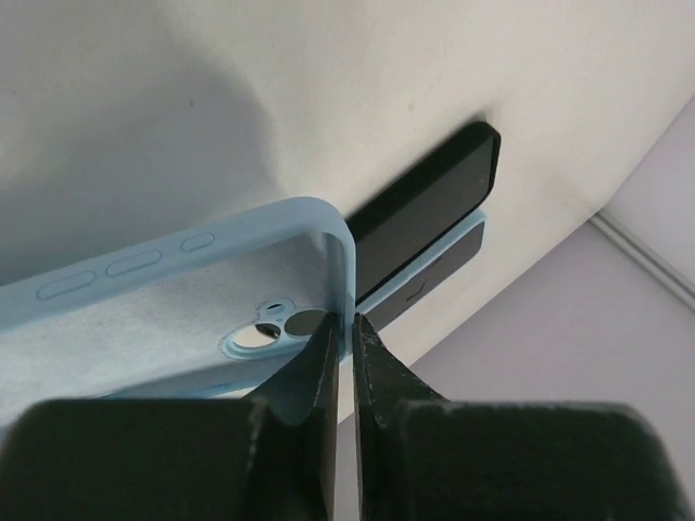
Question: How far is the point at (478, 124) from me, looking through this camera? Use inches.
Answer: About 7.7 in

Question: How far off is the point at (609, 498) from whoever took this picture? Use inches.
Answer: About 1.1 in

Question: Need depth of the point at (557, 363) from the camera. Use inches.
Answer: About 30.4 in

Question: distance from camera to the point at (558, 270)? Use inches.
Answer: About 31.8 in

